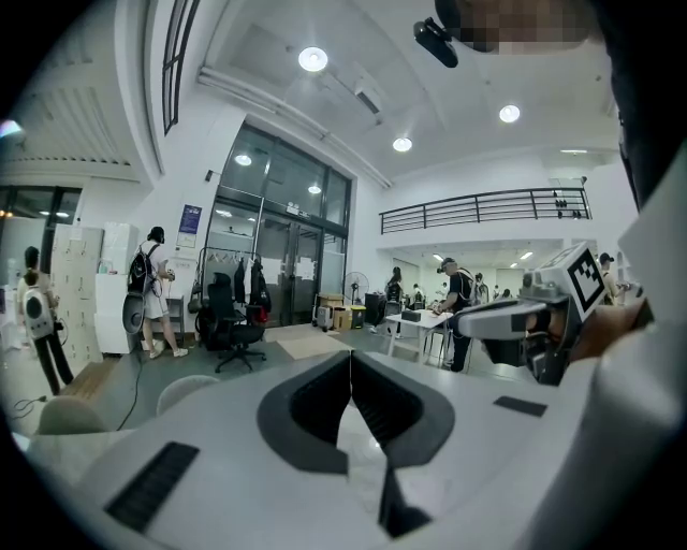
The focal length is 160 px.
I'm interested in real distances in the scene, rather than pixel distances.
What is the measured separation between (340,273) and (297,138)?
12.275 ft

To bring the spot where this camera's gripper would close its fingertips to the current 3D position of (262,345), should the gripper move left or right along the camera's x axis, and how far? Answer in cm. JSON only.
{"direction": "left", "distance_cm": 141.9}

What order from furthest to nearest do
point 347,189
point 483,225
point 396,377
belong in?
1. point 347,189
2. point 483,225
3. point 396,377

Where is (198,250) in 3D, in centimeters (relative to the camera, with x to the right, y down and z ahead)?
(-244.4, -35.9, 207.7)

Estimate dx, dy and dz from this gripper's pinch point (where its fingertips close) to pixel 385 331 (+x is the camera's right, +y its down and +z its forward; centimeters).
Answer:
(92.8, 138.8, 367.6)

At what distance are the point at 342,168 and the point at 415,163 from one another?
205.6cm

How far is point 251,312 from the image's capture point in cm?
242.0

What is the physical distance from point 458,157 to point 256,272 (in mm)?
5345

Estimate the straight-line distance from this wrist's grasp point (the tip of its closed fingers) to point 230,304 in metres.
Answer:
2.383

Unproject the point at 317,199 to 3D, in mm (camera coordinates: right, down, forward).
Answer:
(-823, -1986, 4107)

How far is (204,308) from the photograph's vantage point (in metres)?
2.060

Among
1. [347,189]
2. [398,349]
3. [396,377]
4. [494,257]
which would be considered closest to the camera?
[396,377]

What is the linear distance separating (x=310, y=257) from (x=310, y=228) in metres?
0.759

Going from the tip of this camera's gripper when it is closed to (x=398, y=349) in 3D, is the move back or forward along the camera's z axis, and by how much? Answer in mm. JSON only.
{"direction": "forward", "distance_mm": 2555}

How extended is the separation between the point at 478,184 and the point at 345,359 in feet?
16.054

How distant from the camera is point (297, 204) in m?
3.719

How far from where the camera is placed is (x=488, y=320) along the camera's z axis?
0.413ft

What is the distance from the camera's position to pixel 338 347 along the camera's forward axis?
2709mm

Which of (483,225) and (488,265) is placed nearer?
(483,225)

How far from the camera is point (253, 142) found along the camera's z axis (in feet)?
9.003

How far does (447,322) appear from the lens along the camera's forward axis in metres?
2.403

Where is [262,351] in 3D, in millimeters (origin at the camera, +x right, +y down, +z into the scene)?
(-1293, 1202, 2149)

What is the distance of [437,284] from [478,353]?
2485 millimetres

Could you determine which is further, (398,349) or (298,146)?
(298,146)

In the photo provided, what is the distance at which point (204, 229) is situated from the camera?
2.136 metres

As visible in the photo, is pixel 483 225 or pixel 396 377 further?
pixel 483 225

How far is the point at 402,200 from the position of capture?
4.619 meters
